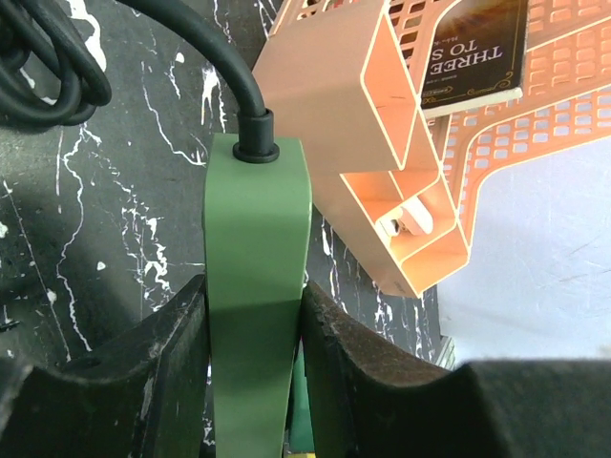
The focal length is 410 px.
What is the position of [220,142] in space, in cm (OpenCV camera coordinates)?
(-2.5, -2.6, 12.0)

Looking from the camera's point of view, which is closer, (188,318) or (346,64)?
(188,318)

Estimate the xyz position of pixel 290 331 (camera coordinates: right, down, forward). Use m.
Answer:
(-0.005, 0.032, 0.129)

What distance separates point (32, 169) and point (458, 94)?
0.333 m

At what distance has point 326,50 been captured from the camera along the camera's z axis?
0.848 feet

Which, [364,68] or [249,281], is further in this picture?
[364,68]

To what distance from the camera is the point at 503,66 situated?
1.174 ft

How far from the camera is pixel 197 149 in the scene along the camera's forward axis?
244mm

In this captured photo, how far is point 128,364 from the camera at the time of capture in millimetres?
68

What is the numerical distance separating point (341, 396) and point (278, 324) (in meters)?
0.055

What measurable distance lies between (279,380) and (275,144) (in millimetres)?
79

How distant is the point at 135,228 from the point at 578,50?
19.70 inches

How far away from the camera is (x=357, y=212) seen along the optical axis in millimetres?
357

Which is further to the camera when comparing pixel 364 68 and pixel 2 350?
pixel 364 68

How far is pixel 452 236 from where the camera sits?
1.542 ft

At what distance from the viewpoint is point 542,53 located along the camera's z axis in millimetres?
492

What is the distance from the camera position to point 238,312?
123 mm

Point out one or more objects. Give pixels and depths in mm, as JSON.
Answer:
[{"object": "table", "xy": [9, 239], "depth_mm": 154}]
